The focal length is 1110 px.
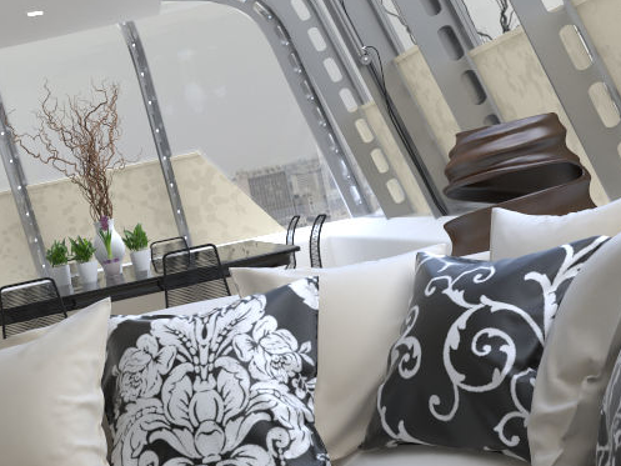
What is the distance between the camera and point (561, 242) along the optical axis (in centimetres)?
273

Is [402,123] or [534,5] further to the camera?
[402,123]

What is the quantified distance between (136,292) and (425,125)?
7.88 ft

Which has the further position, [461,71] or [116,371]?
[461,71]

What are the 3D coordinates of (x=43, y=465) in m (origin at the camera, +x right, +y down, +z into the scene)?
(-0.59, 0.51, 2.48)

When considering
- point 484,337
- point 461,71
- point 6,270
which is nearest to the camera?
point 484,337

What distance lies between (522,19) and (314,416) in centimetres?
292

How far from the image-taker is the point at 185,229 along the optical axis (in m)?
11.7

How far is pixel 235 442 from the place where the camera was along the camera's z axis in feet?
8.23

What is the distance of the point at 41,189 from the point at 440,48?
620cm

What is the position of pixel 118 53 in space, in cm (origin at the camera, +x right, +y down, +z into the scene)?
(-193, -181, 1112)

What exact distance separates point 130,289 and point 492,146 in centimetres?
372

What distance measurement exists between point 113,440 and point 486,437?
2.95 ft

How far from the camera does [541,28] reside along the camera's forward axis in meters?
5.00

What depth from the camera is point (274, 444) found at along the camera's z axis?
2.50 m

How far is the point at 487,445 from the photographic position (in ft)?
7.79

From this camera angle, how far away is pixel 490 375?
2391mm

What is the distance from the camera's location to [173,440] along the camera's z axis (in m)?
2.54

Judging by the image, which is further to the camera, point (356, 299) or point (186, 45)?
point (186, 45)

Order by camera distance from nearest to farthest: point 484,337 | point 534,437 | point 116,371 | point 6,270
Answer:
point 534,437 → point 484,337 → point 116,371 → point 6,270

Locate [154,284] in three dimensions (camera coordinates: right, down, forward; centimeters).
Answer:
(-102, 33, 729)

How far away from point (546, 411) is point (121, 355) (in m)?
1.09

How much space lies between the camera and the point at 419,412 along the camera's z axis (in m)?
2.51
